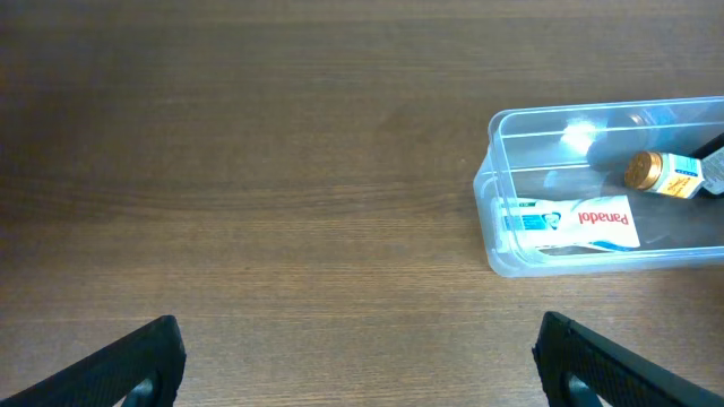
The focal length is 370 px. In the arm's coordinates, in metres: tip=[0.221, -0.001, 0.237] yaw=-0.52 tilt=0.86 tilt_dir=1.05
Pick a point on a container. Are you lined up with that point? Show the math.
Container: at (563, 147)
Spot straight below the gripper: (362, 354)
Offset right in the image ≈ 0.196 m
Offset up in the image ≈ 0.187 m
Image right, in the arm's axes = (cos(yaw), sin(yaw)) = (cos(-0.52), sin(-0.52)) = (0.868, -0.497)
Image up, in the arm's axes = (-sin(yaw), cos(yaw)) = (0.497, 0.868)
Move = offset right · image right + offset up · image up = 0.196 · (0.868, -0.497) + 0.187 · (0.497, 0.868) = (0.263, 0.065) m
Goal = tip + move = (0.221, -0.001) + (0.263, 0.065) = (0.484, 0.064) m
Length of the move = √(0.263² + 0.065²) = 0.271 m
Lined up (within 0.02 m)? 0.271 ≥ 0.02, so no
